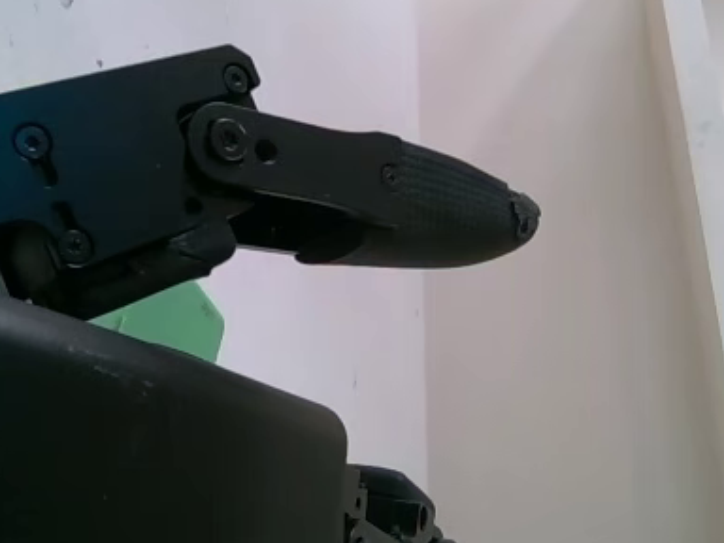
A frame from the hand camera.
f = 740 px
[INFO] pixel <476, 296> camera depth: 69.8 cm
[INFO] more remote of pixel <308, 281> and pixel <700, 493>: Pixel <700, 493>
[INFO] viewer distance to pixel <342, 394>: 47.7 cm
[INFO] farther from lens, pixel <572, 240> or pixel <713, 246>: Pixel <572, 240>
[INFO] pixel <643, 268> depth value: 68.0 cm
